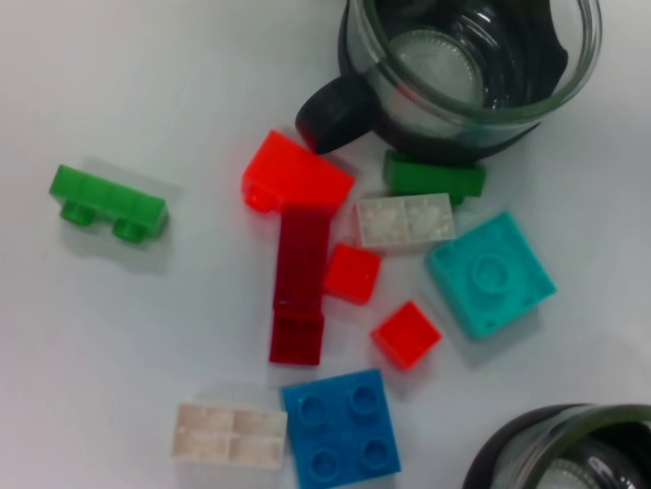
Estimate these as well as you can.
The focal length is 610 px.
Depth reading at the spot at pixel (248, 235)?
[A] 17.1 inches
[B] 3.8 inches
[C] 8.0 inches
C
Which lies at the greater depth: the spot at pixel (541, 200) or the spot at pixel (592, 470)?
[A] the spot at pixel (541, 200)
[B] the spot at pixel (592, 470)
A
Please compute the straight-line distance between the spot at pixel (541, 200) and the spot at pixel (592, 470).
[A] 3.7 inches
[B] 5.7 inches
[C] 8.9 inches
A
the camera and the spot at pixel (60, 330) less than 3 inches apart?
[A] No
[B] Yes
A
